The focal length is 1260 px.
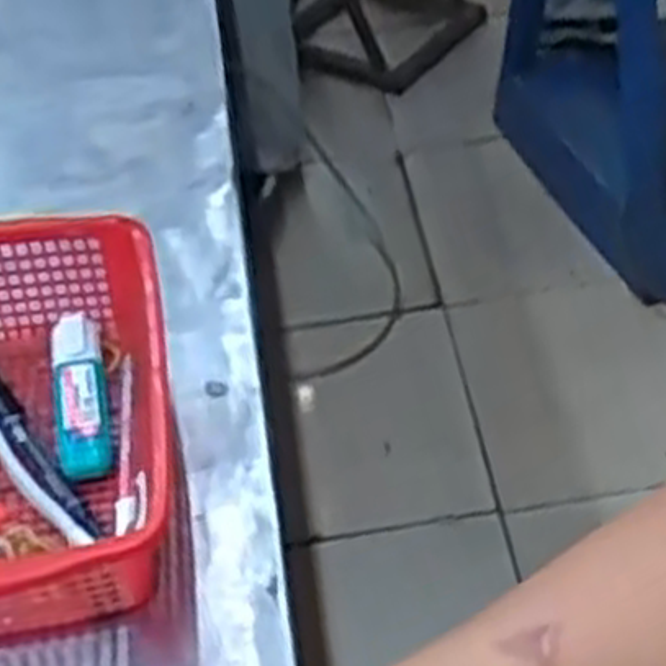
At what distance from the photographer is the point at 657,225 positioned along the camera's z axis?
6.037 feet

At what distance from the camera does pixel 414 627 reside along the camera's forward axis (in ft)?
4.77

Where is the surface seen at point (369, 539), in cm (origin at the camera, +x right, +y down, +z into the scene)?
(4.4, 25.4, 154.4)

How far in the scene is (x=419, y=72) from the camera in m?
2.34

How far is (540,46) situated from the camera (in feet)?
6.60

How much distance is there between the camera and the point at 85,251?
65.6 cm

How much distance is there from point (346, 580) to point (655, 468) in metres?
0.43

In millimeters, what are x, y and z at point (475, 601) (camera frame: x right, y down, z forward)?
(170, 322, 1486)

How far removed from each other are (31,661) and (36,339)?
178 mm

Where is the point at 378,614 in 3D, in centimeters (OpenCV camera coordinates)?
(5.2, 32.8, 145.0)

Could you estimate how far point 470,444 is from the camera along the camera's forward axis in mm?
1646

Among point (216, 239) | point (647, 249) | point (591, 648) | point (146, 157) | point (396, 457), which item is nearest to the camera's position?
point (591, 648)

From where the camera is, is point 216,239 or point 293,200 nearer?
point 216,239

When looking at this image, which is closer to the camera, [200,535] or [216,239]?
[200,535]

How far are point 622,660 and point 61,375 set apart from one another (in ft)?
1.13

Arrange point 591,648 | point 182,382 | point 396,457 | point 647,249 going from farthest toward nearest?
point 647,249
point 396,457
point 182,382
point 591,648

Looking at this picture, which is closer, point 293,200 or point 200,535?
point 200,535

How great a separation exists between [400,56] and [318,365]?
0.89 meters

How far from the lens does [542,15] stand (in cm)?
200.0

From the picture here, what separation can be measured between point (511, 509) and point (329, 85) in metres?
0.98

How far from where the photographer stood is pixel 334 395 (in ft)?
5.73

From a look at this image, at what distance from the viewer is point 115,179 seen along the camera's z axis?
80.9cm

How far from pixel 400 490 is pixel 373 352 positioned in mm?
268
